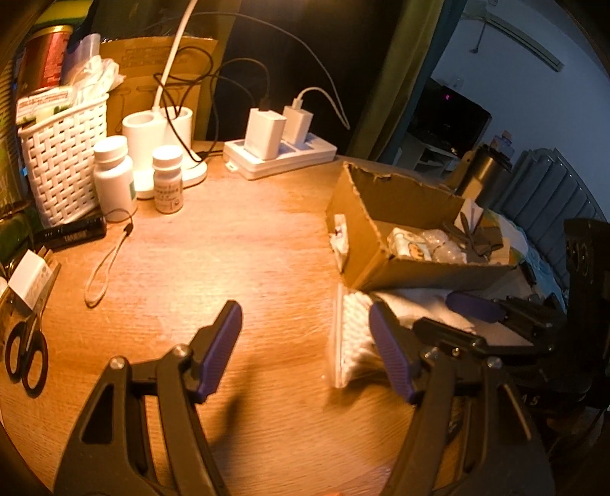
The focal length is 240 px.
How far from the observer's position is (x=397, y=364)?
7.5 centimetres

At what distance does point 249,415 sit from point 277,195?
9.23 inches

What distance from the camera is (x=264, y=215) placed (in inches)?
9.75

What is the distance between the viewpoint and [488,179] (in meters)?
0.32

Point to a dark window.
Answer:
(286, 62)

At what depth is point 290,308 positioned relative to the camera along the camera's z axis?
179 millimetres

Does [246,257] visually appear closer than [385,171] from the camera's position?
Yes

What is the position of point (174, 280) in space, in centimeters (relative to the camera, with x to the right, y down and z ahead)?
(-10.1, 2.6, 16.2)

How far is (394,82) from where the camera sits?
68.0 centimetres

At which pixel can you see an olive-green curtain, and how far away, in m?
(400, 76), 0.661 m

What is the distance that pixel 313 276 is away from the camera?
0.688 feet

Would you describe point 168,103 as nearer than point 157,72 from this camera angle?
No

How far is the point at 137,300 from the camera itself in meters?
0.14

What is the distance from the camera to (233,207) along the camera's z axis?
24.2 cm

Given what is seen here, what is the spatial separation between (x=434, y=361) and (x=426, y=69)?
3.762ft

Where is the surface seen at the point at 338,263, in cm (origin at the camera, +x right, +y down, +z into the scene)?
(3.4, 1.6, 22.2)

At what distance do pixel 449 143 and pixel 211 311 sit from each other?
188.9 cm

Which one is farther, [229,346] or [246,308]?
[246,308]

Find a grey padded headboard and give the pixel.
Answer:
[553, 198]

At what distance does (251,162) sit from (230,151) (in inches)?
1.75

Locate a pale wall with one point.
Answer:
[507, 72]
